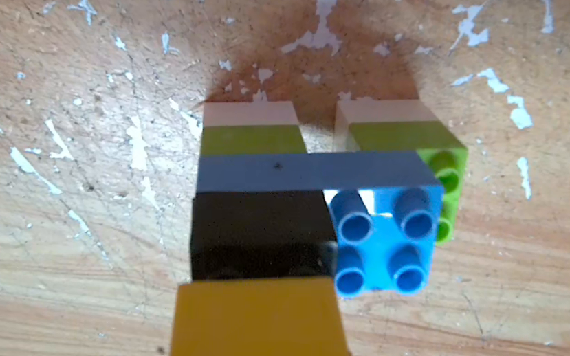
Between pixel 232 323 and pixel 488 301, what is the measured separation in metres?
0.173

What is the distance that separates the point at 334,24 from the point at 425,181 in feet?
0.198

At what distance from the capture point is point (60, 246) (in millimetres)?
183

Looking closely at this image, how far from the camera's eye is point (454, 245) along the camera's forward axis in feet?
0.681

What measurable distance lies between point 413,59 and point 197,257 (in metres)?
0.107

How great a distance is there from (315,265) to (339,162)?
3.9 cm

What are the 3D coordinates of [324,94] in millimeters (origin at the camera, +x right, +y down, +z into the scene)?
(14, -29, 167)

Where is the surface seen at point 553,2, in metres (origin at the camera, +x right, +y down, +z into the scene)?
(0.093, -0.058, 0.162)

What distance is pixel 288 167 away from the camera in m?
0.130

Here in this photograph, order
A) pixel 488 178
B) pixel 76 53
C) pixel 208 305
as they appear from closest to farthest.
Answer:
pixel 208 305 → pixel 76 53 → pixel 488 178

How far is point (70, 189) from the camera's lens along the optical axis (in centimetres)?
17.2

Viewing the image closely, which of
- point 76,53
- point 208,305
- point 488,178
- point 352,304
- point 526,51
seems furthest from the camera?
point 352,304

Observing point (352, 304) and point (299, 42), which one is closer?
point (299, 42)

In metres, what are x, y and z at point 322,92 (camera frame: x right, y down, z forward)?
(0.013, -0.030, 0.167)

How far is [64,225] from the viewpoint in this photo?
179 mm

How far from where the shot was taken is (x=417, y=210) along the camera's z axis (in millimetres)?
123

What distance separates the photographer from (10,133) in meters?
0.159

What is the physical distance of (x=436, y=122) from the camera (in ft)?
0.520

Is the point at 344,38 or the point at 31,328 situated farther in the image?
the point at 31,328

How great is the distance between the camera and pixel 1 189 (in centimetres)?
16.9

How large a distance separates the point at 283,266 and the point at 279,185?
0.082ft

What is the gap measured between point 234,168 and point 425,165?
0.054 meters

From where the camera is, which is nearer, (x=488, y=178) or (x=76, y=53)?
(x=76, y=53)
